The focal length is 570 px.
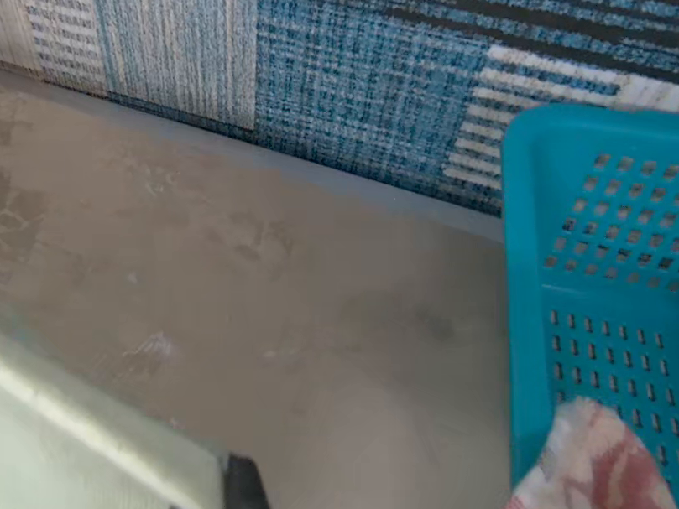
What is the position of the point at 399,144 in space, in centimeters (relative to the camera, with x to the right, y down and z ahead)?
(3.7, -7.3, 41.0)

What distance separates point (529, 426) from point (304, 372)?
0.455ft

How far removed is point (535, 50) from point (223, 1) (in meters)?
0.188

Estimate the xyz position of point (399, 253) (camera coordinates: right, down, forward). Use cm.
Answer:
(3.4, -0.2, 38.1)

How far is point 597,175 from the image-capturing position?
324mm

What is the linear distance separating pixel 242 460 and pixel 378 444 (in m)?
0.233

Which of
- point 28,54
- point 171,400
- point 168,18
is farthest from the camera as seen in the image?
point 28,54

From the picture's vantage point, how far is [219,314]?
1.124 feet

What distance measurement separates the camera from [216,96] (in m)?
0.415

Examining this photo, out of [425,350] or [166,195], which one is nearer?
[425,350]

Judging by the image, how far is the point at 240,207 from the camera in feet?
1.256

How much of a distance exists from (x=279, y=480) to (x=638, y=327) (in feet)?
0.717

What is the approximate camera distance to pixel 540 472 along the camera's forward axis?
0.673ft

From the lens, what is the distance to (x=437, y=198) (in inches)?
17.22

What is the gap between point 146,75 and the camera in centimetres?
41.5

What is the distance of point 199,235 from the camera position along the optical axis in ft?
1.205

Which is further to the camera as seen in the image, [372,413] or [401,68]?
[401,68]

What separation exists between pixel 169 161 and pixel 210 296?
10.9 cm

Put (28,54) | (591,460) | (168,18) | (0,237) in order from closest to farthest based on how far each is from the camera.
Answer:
(591,460)
(0,237)
(168,18)
(28,54)

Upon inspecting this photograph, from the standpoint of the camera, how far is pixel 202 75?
0.403m

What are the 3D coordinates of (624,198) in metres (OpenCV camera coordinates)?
(0.141, -0.030, 0.331)

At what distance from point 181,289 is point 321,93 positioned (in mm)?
158
